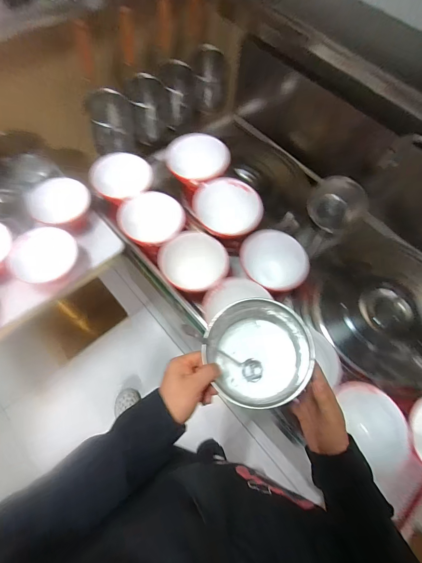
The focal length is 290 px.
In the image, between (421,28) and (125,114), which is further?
(125,114)

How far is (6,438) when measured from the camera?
1.310 metres

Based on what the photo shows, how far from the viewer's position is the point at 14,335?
4.483ft

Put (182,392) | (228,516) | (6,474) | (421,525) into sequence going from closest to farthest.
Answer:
1. (228,516)
2. (182,392)
3. (421,525)
4. (6,474)

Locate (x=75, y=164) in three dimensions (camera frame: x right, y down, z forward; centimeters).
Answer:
(-49.6, -43.0, 108.1)

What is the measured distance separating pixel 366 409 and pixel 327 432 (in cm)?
31.5

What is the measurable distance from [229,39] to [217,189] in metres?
0.591

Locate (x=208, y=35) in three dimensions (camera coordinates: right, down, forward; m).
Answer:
(-0.010, -0.912, 1.096)

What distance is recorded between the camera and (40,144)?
3.318 feet

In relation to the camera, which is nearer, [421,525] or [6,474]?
[421,525]

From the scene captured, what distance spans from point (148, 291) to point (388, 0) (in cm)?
131.8

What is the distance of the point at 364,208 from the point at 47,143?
1.055 meters

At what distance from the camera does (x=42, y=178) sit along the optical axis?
2.950ft

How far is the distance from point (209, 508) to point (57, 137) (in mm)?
1138

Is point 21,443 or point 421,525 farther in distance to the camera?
point 21,443

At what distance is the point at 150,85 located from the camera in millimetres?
912

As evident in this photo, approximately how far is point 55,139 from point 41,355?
0.968 metres

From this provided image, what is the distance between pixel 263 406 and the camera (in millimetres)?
411

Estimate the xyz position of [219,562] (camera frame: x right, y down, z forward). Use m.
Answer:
(0.007, 0.222, 0.233)

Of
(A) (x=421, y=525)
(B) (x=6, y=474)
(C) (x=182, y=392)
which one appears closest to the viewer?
(C) (x=182, y=392)

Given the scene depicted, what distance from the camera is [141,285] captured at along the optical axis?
4.914 ft

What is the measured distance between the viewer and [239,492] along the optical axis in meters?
0.342

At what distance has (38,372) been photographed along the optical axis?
1.398 metres
